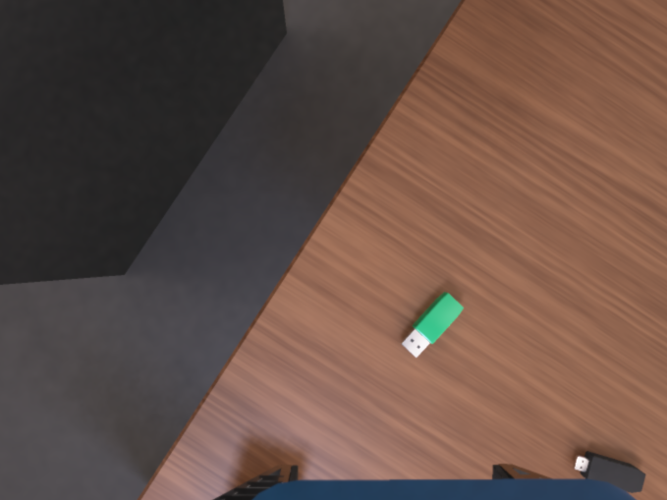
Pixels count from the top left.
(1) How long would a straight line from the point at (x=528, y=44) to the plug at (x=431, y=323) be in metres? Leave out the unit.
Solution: 0.181
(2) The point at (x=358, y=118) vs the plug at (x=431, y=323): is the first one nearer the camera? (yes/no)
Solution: no
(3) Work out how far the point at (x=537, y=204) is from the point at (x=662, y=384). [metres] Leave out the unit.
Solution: 0.133
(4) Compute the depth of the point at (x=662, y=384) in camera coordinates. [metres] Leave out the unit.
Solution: 0.262
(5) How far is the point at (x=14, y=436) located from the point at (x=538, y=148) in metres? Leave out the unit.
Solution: 1.018
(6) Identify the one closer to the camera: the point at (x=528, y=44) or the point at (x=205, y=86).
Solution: point at (x=528, y=44)
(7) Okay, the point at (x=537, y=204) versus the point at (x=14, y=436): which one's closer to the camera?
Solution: point at (x=537, y=204)
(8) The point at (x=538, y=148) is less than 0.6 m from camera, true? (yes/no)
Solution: yes
